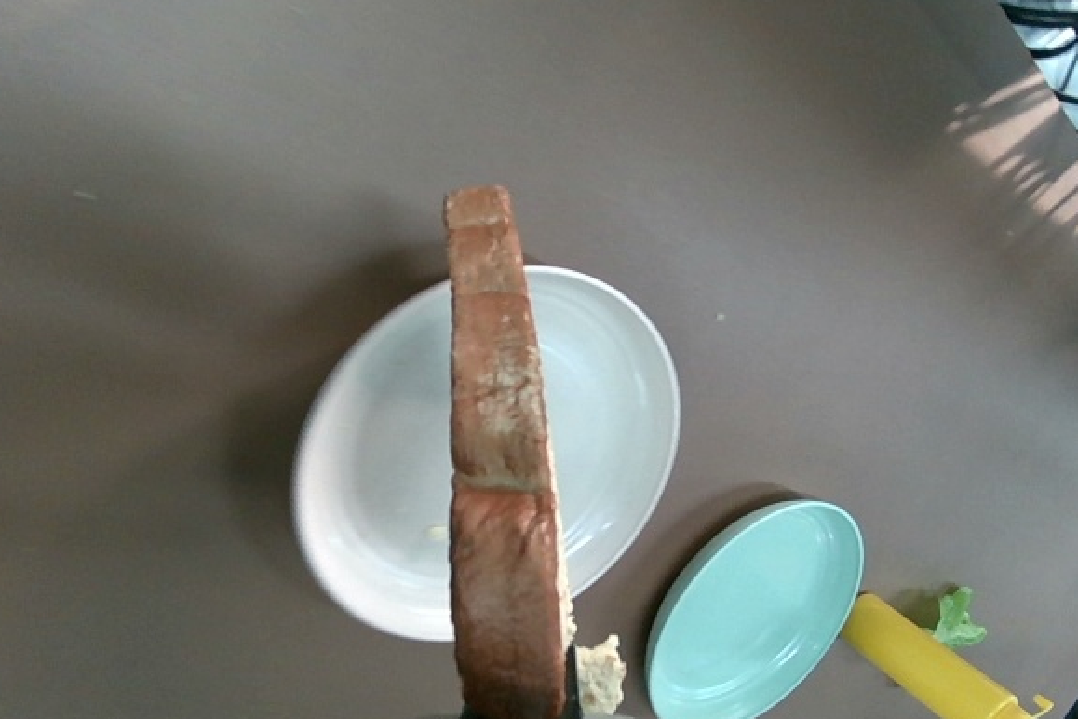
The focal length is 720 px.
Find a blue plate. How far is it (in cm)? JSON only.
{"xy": [756, 610], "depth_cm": 55.4}
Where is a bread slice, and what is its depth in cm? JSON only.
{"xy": [512, 604], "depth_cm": 11.7}
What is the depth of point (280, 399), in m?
0.306
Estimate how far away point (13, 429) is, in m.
0.261
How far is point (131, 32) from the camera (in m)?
0.235
